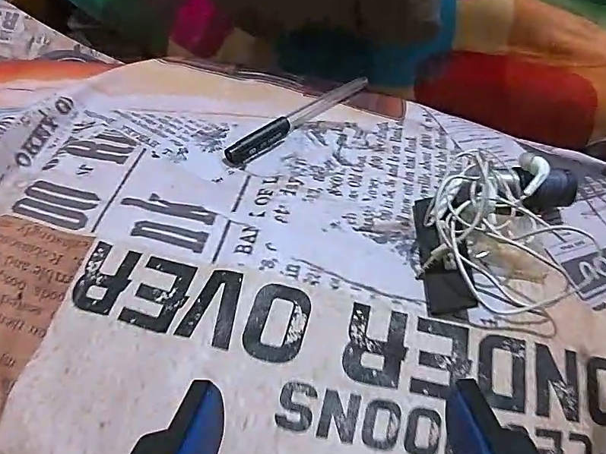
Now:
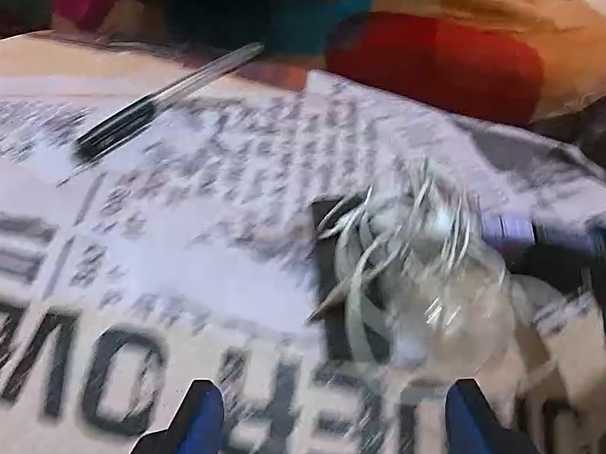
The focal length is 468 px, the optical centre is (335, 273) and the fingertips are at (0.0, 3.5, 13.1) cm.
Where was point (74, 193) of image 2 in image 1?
[229, 189]
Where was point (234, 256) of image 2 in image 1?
[358, 240]
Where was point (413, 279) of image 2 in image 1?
[490, 262]
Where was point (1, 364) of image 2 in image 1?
[176, 309]
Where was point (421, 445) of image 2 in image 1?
[496, 380]
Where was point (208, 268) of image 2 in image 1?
[339, 246]
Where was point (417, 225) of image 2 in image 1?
[493, 223]
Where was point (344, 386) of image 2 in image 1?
[440, 334]
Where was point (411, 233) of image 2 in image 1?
[489, 228]
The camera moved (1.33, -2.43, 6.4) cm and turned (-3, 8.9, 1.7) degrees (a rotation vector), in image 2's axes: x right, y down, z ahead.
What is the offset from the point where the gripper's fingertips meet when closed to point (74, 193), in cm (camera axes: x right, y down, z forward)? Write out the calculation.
Match in image 1: (229, 189)
Lens distortion: too large to triangulate
Estimated depth ≈ 18.1 cm
Right of the camera ≈ -11.5 cm
Down from the camera ≈ -3.5 cm
Offset = (right, down, depth) - fingertips = (-11.5, -3.5, 18.1) - (0.0, 3.5, 13.1) = (-11.5, -7.0, 5.0) cm
Between the fingers? no
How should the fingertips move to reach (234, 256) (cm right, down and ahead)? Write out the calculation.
Match in image 1: (358, 240)
Lens distortion: small
With the camera's turn undone = (358, 240) rotated by (3, -8.9, -1.7) degrees = (284, 215)
Disparity in x = 284 - 234 = 50 px
Pixels from centre = 284 - 335 = -51 px
Depth = (focal length × move right - pixels from centre × move ahead) / disparity = (468 × 1.33 - (-51) × 6.4) / 50 = (622.44 - (-326.4)) / 50 = 948.84 / 50 = 19.0 cm
Right of the camera = (x - centre x) × depth / focal length = (234 - 335) × 19.0 / 468 = -4.1 cm
Down from the camera = (y - centre y) × depth / focal length = (256 - 273) × 19.0 / 468 = -0.7 cm
Offset = (right, down, depth) - fingertips = (-4.1, -0.7, 19.0) - (0.0, 3.5, 13.1) = (-4.1, -4.2, 5.9) cm
Between the fingers? no
